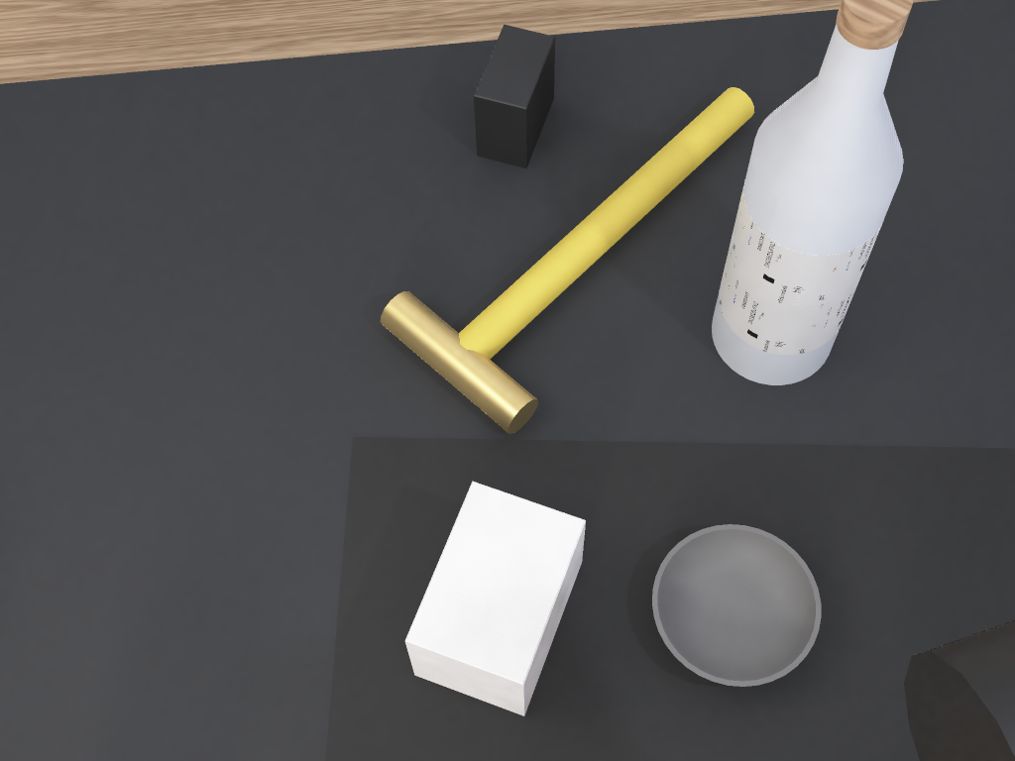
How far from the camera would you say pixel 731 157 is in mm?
935

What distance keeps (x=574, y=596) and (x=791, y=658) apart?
12.6 cm

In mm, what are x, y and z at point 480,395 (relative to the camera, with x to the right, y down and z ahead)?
(-16, 9, 831)

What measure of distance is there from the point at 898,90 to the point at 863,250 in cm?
27.2

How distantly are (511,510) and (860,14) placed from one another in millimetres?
311

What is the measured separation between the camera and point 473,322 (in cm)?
85.3

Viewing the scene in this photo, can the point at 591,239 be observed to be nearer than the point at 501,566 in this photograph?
No

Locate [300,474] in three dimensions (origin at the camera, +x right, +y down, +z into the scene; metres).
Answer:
(-0.124, 0.056, 0.834)

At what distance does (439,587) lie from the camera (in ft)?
2.388

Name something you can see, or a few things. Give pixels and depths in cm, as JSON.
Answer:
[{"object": "box", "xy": [514, 95], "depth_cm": 88.0}, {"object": "hammer", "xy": [555, 272], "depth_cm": 86.6}]

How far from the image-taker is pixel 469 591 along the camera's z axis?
72.7 cm

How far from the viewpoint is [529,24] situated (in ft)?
5.898

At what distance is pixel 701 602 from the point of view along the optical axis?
0.788 m

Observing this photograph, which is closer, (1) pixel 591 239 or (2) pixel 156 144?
(1) pixel 591 239

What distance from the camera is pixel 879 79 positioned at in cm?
63.5

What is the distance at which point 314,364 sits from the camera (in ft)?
2.847

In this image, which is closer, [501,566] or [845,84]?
[845,84]

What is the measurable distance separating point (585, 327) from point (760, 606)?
0.683ft
